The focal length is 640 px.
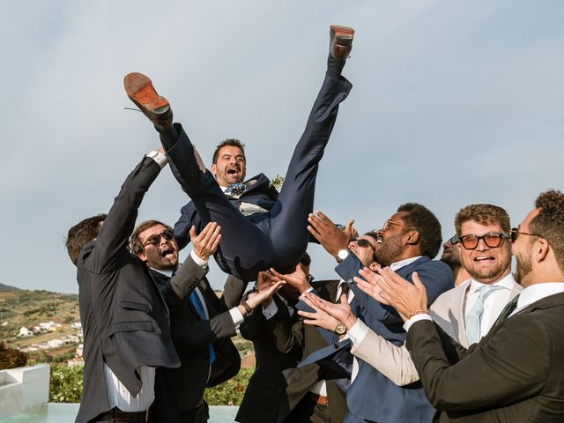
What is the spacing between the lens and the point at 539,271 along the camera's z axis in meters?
2.24

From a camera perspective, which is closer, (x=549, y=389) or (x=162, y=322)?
(x=549, y=389)

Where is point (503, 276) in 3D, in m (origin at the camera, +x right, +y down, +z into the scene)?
(1.19, 0.35, 3.46)

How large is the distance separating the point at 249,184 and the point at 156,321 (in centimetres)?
143

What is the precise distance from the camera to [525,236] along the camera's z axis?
7.57 ft

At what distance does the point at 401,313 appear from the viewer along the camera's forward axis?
264 centimetres

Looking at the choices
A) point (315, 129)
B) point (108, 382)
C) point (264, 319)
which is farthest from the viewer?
point (264, 319)

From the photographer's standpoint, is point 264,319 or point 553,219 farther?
point 264,319

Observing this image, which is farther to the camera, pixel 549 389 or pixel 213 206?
pixel 213 206

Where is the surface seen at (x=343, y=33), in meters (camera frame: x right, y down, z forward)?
(0.35, -1.03, 3.71)

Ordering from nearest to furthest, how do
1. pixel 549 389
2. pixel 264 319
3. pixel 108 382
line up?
pixel 549 389 → pixel 108 382 → pixel 264 319

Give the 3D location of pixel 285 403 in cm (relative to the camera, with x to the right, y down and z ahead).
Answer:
(2, 134, 447)

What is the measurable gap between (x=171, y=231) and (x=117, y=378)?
1.26 m

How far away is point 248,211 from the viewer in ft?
14.1

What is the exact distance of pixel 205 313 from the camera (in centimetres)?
441

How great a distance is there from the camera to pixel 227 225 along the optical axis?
3.85 metres

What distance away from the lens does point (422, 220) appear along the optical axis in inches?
149

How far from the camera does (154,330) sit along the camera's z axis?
3.36 m

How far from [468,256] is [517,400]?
1423 millimetres

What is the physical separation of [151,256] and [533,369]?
2849 mm

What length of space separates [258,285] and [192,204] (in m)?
0.75

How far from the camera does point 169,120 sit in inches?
133

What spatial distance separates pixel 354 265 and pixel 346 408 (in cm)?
104
